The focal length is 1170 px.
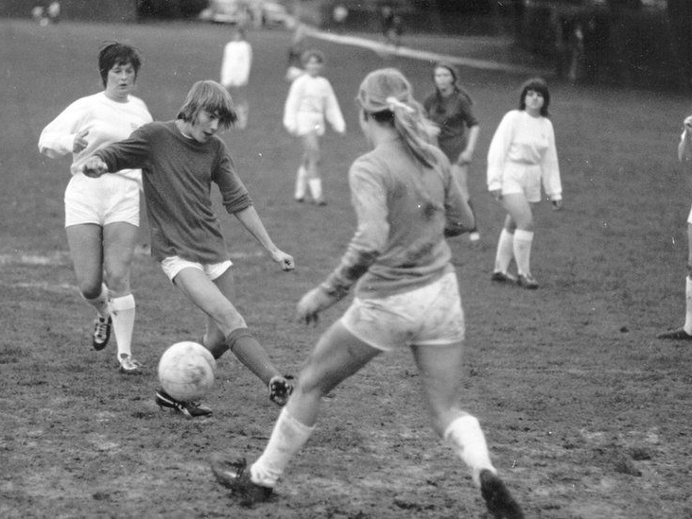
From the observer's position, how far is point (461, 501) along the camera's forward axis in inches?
239

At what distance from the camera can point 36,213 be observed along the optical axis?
16213mm

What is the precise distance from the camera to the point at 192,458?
6.61 m

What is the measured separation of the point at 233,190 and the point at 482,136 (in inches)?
775

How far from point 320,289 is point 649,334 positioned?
6006mm

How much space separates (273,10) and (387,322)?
63.6 metres

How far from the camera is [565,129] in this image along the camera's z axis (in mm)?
27224

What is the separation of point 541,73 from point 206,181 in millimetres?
35217

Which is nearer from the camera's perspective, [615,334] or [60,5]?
[615,334]

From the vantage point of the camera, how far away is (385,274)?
17.8 ft

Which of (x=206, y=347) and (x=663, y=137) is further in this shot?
(x=663, y=137)

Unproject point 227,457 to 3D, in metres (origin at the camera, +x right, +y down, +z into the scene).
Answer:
(-0.64, 1.07, 6.32)

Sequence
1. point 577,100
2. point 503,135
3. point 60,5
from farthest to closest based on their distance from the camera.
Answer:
point 60,5 → point 577,100 → point 503,135

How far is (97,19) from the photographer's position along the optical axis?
5869cm

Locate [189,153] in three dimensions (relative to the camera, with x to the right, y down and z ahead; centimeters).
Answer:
(-96, -65, 714)

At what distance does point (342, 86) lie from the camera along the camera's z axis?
35672mm

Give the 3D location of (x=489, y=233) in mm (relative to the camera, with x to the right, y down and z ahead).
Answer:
(1946, -360, 16016)

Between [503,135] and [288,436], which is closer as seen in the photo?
[288,436]

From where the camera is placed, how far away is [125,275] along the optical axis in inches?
321

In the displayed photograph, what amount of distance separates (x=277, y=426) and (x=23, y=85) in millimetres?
30126

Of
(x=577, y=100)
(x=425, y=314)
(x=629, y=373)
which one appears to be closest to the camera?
(x=425, y=314)

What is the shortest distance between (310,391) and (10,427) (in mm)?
2416

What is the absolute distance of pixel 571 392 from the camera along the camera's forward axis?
8.39m
